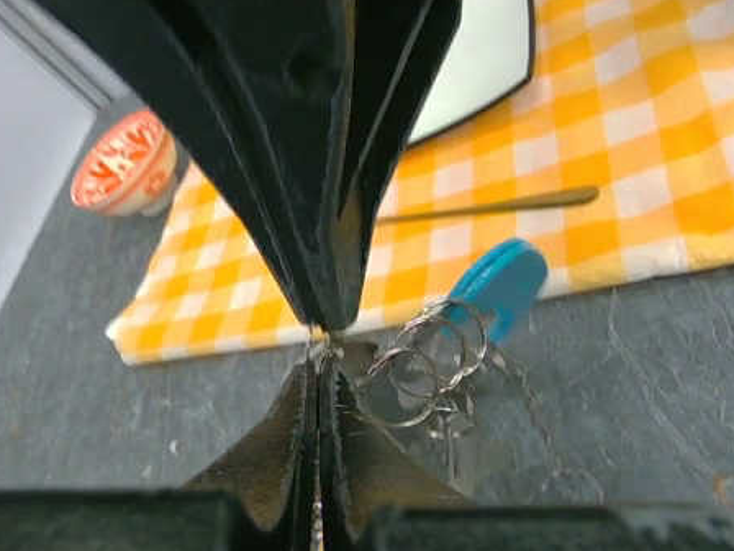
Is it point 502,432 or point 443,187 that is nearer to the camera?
point 502,432

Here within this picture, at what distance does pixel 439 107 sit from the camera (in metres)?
0.432

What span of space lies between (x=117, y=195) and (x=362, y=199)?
450 millimetres

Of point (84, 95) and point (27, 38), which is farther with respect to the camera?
point (84, 95)

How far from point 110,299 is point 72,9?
51.4 cm

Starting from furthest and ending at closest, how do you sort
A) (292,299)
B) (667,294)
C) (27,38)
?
(27,38) > (667,294) > (292,299)

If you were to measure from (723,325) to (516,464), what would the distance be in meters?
0.106

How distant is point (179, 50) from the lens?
0.298ft

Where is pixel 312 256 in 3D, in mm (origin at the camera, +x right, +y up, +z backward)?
(-11, 4, -131)

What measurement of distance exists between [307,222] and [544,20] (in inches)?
14.89

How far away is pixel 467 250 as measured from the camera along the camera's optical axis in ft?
1.208

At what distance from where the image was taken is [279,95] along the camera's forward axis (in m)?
0.097

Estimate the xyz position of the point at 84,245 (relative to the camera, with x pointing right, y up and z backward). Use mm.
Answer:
(-293, 31, -650)

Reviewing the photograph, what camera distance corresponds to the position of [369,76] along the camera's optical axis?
0.125m

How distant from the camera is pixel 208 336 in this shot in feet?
1.433

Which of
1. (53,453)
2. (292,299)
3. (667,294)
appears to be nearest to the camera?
(292,299)

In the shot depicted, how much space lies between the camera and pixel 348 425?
0.106 metres

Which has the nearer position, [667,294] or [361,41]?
[361,41]

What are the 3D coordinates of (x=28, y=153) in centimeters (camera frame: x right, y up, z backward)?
(-42.4, 15.3, -78.3)

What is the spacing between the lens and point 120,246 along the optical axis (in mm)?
605

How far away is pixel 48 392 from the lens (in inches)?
20.88

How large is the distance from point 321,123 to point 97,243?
1.951 feet

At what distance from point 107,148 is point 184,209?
0.126 meters
